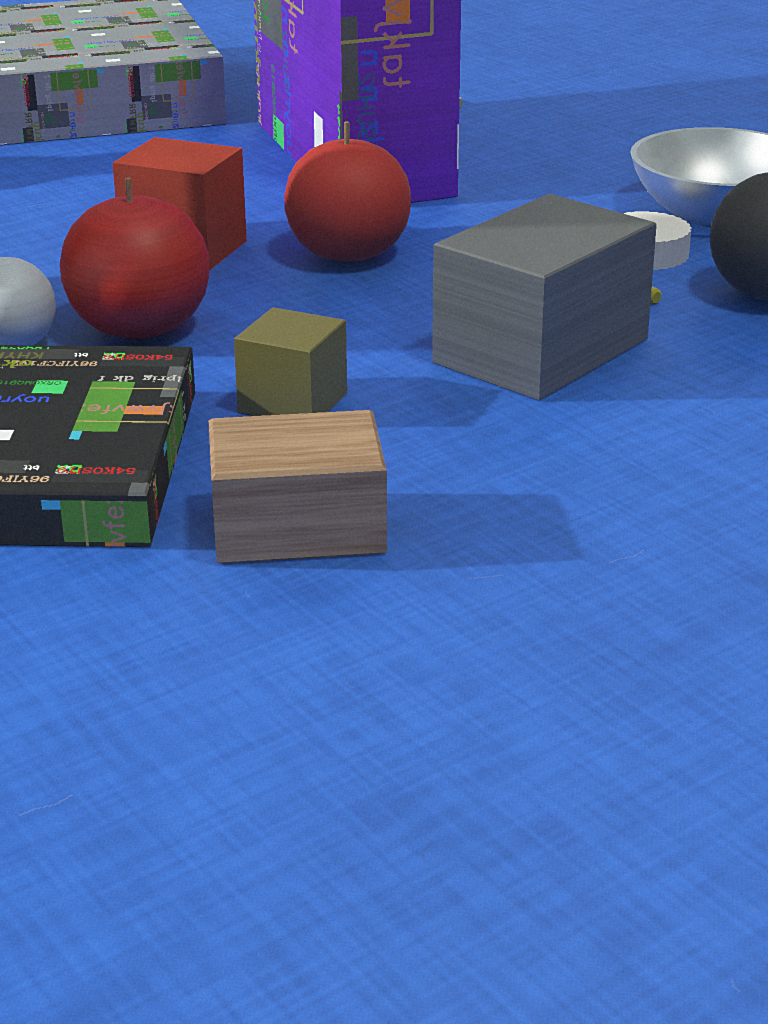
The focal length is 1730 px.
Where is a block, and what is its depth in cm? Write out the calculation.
Location: (298, 486)
Endpoints: (212, 491), (386, 481)
Apparent size = √((386 - 212)² + (491 - 481)²) = 174 px
Physical size ≈ 5.8 cm
Distance = focal length × physical size / apparent size = 1730 × 5.8 / 174 = 57.7 cm
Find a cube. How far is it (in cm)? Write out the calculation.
Location: (290, 364)
Endpoints: (235, 362), (346, 358)
Apparent size = √((346 - 235)² + (362 - 358)²) = 111 px
Physical size ≈ 4.5 cm
Distance = focal length × physical size / apparent size = 1730 × 4.5 / 111 = 70.1 cm
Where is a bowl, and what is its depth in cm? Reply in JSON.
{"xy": [698, 163], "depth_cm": 89.7}
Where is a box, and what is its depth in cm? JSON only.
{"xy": [542, 294], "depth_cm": 66.6}
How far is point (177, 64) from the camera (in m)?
0.979
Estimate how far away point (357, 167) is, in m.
0.785
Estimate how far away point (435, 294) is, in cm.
70.3
